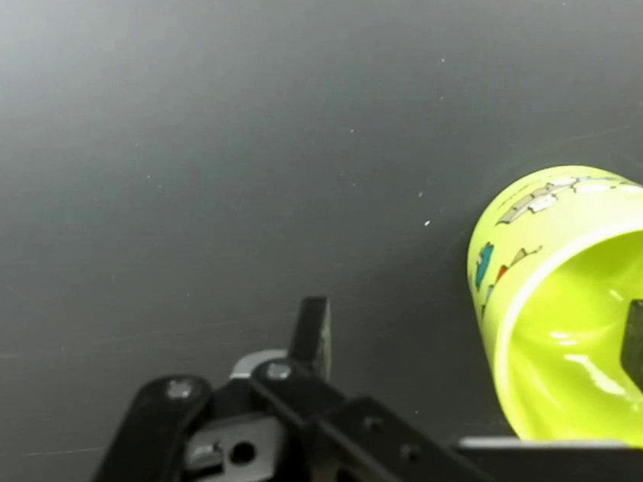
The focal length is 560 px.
The range from the camera to pixel (387, 245) is 9.8 inches.
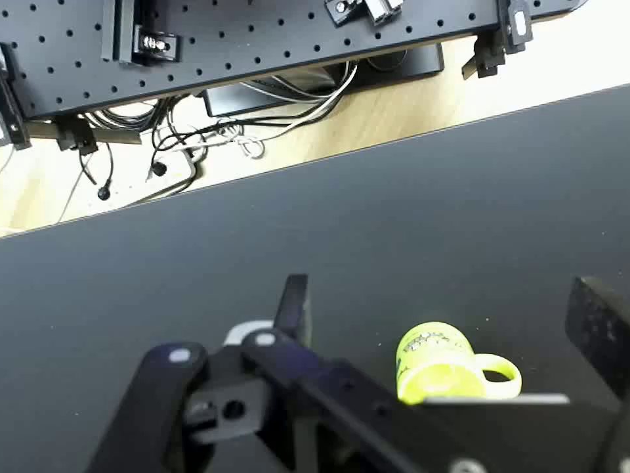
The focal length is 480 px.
The range from the camera to pixel (228, 280) is 21.3 inches.
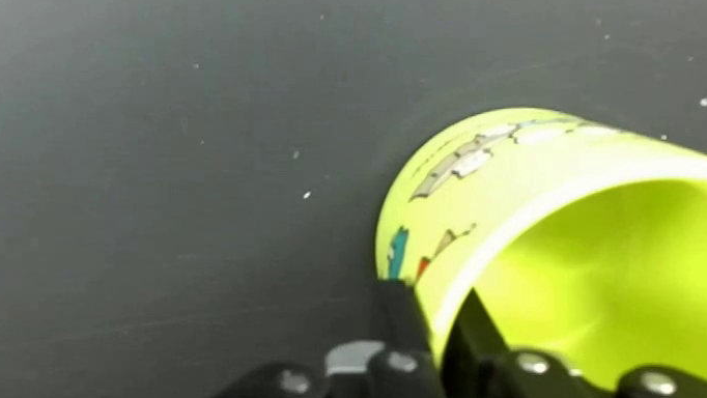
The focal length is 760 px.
The range from the camera to pixel (69, 387) is 9.7 inches.
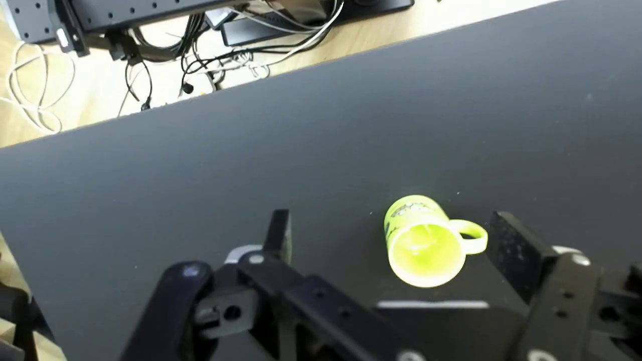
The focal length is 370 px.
The range from the camera to pixel (607, 230) is 19.7 inches.
